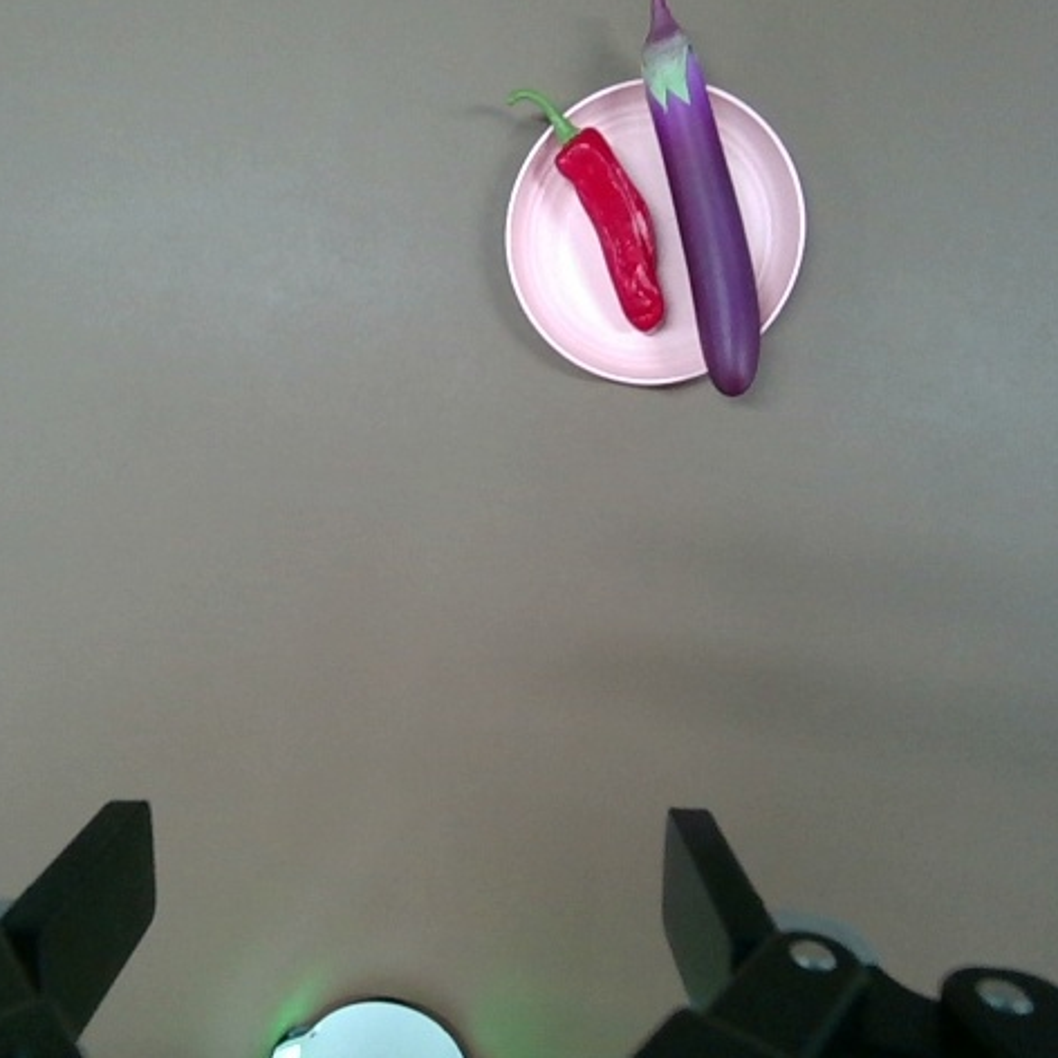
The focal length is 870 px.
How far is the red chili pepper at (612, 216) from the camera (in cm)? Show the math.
True size: about 15.5 cm
Endpoints: (548, 99), (662, 308)
Size in pixels = sqrt((662 - 548)^2 + (308 - 99)^2) = 238 px
Distance from the camera = focal length * true size / size in pixels = 870 * 15.5 / 238 = 56.7 cm
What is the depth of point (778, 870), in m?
0.673
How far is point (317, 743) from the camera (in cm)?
68.3
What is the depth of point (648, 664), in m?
0.654
